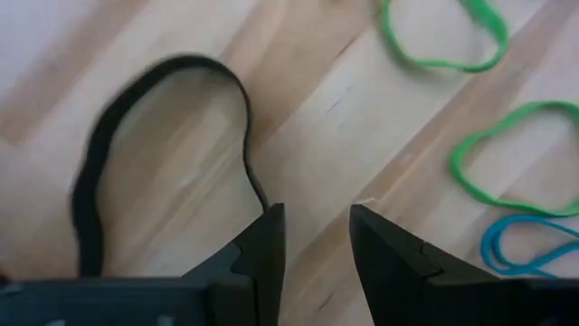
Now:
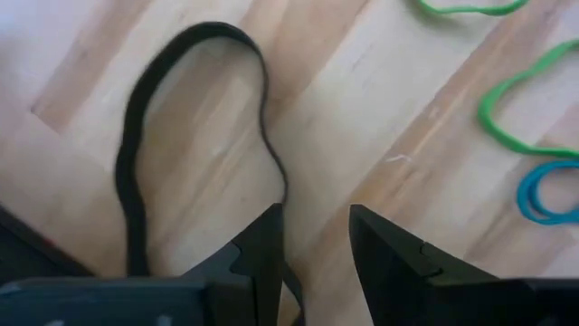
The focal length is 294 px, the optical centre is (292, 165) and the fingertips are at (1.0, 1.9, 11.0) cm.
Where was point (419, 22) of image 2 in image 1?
[398, 71]
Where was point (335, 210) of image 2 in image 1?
[307, 244]
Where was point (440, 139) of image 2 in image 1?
[410, 184]
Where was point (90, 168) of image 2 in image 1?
[47, 188]
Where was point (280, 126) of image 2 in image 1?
[256, 159]
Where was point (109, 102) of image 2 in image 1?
[74, 122]
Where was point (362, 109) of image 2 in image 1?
[338, 149]
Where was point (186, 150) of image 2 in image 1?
[153, 179]
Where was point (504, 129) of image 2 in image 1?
[471, 180]
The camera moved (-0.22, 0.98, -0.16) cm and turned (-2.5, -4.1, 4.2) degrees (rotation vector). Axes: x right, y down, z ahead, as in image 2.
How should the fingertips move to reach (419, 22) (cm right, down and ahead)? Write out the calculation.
Match in image 1: (398, 71)
Lens distortion: small
With the camera's turn undone = (398, 71) rotated by (2.5, 4.1, -4.2) degrees = (416, 45)
Shift in y = 45 − 22 = 23 px
Pixels from centre = 45 − 165 = -120 px
Depth = (focal length × move down − pixels from centre × move ahead) ÷ shift = (294 × 0.98 − (-120) × (-0.16)) ÷ 23 = (288.12 − 19.2) ÷ 23 = 268.92 ÷ 23 = 11.7 cm
Right of the camera = (x − centre x) × depth ÷ focal length = (419 − 292) × 11.7 ÷ 294 = 5.1 cm
Down from the camera = (y − centre y) × depth ÷ focal length = (22 − 165) × 11.7 ÷ 294 = -5.7 cm
Offset = (right, down, depth) − fingertips = (5.1, -5.7, 11.7) − (1.0, 1.9, 11.0) = (4.1, -7.6, 0.7) cm
Between the fingers? no
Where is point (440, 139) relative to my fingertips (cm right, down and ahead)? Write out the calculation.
Match in image 1: (410, 184)
Lens distortion: small
With the camera's turn undone = (410, 184) rotated by (2.5, 4.1, -4.2) degrees = (436, 162)
Shift in y = 162 − 139 = 23 px
Pixels from centre = 162 − 165 = -3 px
Depth = (focal length × move down − pixels from centre × move ahead) ÷ shift = (294 × 0.98 − (-3) × (-0.16)) ÷ 23 = (288.12 − 0.48) ÷ 23 = 287.64 ÷ 23 = 12.5 cm
Right of the camera = (x − centre x) × depth ÷ focal length = (440 − 292) × 12.5 ÷ 294 = 6.3 cm
Down from the camera = (y − centre y) × depth ÷ focal length = (139 − 165) × 12.5 ÷ 294 = -1.1 cm
Offset = (right, down, depth) − fingertips = (6.3, -1.1, 12.5) − (1.0, 1.9, 11.0) = (5.3, -3.0, 1.5) cm
Between the fingers? no
